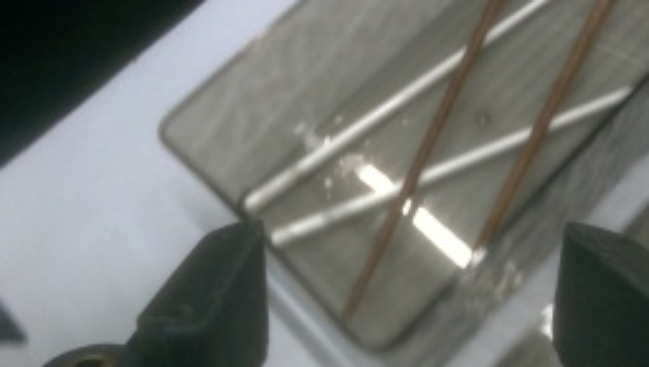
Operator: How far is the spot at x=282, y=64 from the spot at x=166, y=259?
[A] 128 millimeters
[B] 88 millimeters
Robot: A
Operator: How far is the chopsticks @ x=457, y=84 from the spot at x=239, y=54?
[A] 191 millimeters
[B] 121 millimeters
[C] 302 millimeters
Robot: B
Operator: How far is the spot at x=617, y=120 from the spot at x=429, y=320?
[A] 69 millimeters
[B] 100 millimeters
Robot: B
